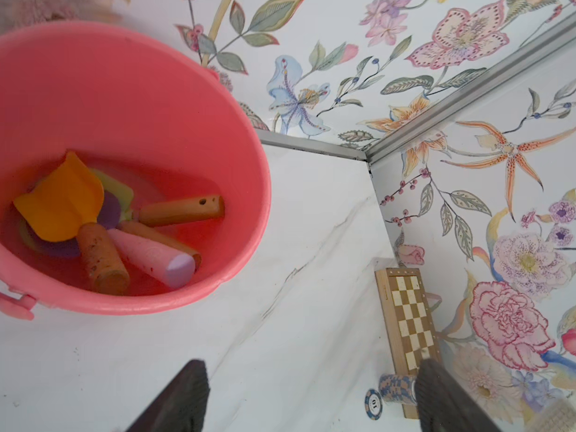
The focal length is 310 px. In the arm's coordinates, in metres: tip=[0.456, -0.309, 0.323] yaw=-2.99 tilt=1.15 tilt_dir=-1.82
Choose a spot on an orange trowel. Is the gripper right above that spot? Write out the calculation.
Orange trowel: pixel (61, 204)
Spot straight below the gripper: (100, 393)
Error right in the image ≈ -0.082 m
Error up in the image ≈ 0.144 m
Image right, in the arm's axes = (cos(yaw), sin(yaw)) = (cos(-2.99), sin(-2.99)) = (-0.989, -0.151)
Image up, in the arm's axes = (-sin(yaw), cos(yaw)) = (0.151, -0.989)
Move = error right × image right + error up × image up = -0.082 × (-0.989, -0.151) + 0.144 × (0.151, -0.989) = (0.103, -0.130) m
New position = tip + move = (0.456, -0.309) + (0.103, -0.130) = (0.559, -0.439) m
Length of the move = √(0.103² + (-0.130)²) = 0.166 m
Lined up (within 0.02 m)? 0.166 ≥ 0.02, so no
